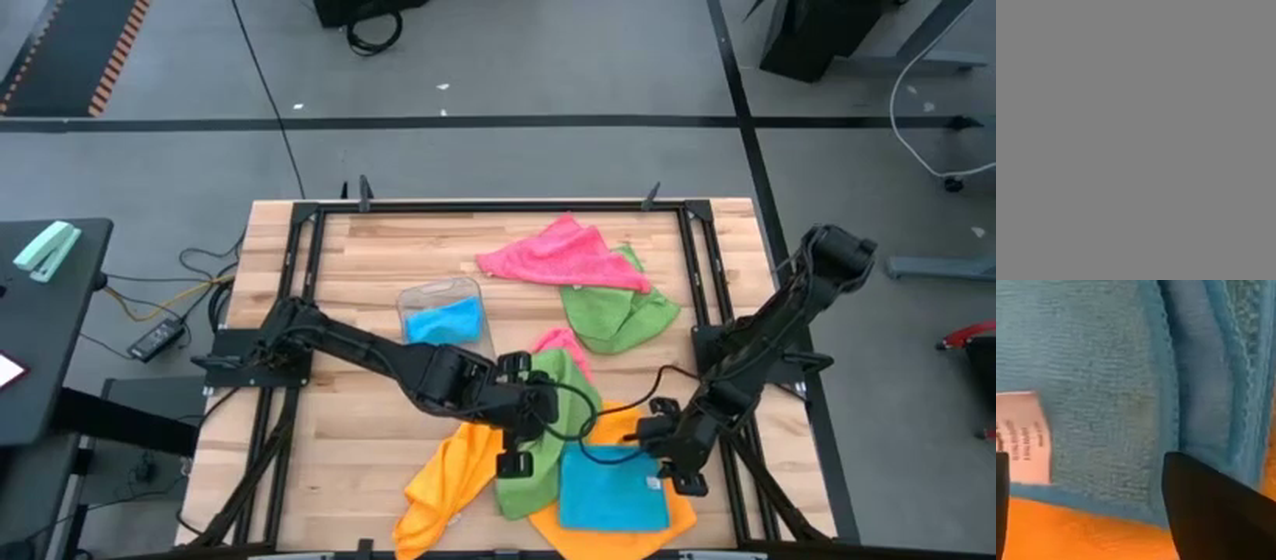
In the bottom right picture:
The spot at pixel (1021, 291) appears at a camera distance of 0.128 meters.
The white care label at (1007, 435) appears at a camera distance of 0.129 meters.
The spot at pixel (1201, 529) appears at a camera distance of 0.092 meters.
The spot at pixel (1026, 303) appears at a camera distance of 0.127 meters.
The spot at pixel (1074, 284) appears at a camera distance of 0.122 meters.
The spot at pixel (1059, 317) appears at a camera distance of 0.124 meters.
